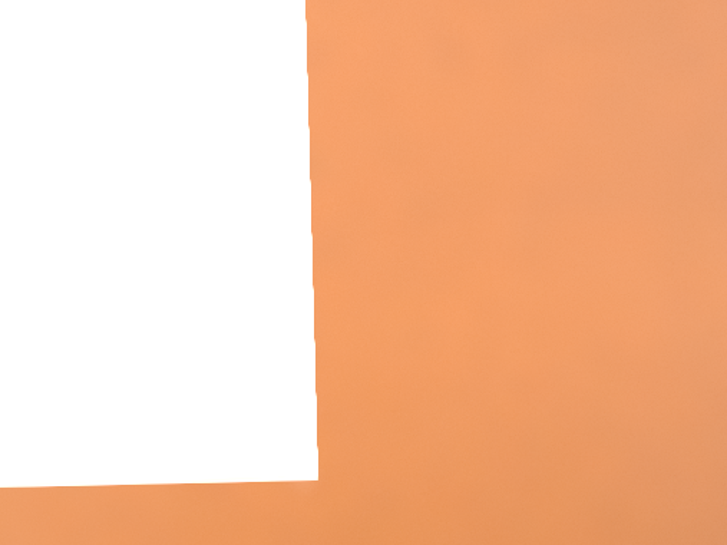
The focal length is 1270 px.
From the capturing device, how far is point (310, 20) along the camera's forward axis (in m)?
3.29

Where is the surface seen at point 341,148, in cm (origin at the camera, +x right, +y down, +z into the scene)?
(-6, -32, 329)

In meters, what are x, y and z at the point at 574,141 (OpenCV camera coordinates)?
(0.54, -0.34, 3.31)

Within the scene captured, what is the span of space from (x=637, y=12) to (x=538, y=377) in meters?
0.98

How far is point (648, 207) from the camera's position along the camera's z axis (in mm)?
3312

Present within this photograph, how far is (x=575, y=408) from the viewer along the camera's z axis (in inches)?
130

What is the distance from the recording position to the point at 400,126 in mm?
3293

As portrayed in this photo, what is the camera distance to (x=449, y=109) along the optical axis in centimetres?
330

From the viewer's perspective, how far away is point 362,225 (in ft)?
10.8

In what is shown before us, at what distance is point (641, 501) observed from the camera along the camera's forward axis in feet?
10.8

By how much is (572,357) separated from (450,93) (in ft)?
2.44

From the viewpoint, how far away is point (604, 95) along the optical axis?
332 cm

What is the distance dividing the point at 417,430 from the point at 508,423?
0.75 ft

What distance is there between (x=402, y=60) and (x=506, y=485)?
44.1 inches

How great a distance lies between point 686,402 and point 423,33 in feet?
3.79

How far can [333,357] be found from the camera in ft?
10.7

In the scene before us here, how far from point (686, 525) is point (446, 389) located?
0.69 meters

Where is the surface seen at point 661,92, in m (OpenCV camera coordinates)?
(0.77, -0.47, 3.32)
